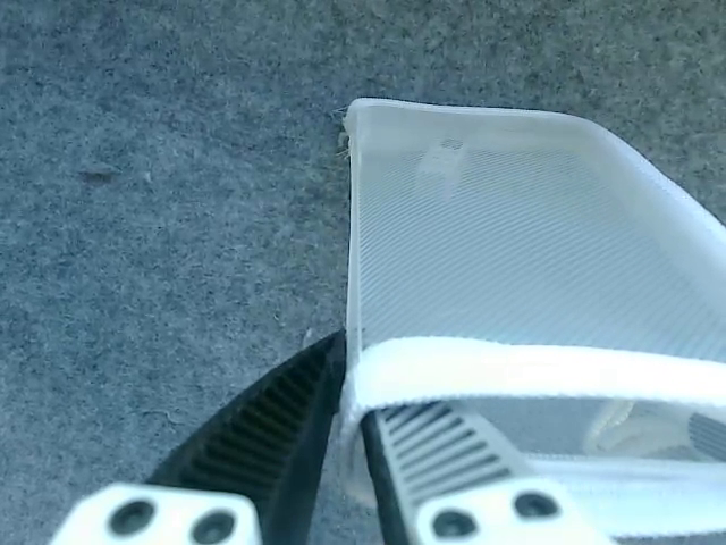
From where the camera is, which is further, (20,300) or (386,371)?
(20,300)

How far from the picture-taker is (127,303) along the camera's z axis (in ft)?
0.94

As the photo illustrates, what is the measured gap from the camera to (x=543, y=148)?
26.1 cm

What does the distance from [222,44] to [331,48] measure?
59 millimetres

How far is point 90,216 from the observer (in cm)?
28.5

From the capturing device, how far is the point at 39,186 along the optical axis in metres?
0.28

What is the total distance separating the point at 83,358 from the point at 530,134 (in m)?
0.27

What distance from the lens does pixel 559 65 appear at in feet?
0.91

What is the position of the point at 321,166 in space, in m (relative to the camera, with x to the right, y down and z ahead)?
(-0.022, -0.058, 0.281)

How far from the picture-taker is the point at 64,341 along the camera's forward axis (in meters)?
0.29

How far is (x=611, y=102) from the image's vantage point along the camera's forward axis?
0.28 metres

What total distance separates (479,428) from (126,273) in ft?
0.80

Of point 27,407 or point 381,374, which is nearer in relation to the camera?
point 381,374

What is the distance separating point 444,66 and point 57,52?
212 millimetres

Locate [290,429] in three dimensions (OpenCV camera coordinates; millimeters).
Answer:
(-14, 31, 101)

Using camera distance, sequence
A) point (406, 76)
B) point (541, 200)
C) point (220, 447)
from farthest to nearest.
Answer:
1. point (406, 76)
2. point (541, 200)
3. point (220, 447)

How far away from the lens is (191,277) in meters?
0.28

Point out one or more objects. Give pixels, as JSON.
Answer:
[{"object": "white mesh pouch", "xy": [509, 249]}]
